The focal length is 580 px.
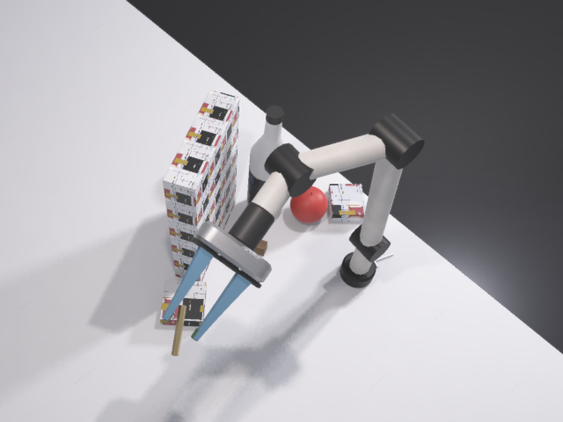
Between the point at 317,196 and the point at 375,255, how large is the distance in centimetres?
20.1

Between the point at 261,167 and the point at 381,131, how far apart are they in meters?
0.343

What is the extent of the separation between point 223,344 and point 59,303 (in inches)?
12.55

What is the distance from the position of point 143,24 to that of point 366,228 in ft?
2.985

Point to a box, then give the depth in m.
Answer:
(191,301), 1.086 m

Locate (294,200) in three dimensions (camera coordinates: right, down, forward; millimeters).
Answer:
(26, -23, 1198)

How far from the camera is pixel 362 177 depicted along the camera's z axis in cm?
246.3

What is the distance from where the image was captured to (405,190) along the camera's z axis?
244.5 centimetres

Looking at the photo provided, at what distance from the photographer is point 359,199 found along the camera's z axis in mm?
1249

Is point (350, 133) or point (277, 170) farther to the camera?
point (350, 133)

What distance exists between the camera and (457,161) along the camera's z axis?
100.75 inches

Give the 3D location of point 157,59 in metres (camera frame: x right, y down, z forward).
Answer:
(-0.315, -0.384, 1.469)

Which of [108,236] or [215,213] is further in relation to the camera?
[108,236]

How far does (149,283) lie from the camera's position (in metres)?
1.128

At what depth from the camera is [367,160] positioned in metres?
0.786

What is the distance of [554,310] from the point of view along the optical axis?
7.192 ft

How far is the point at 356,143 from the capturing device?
783mm

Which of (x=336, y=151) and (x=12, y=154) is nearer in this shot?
(x=336, y=151)
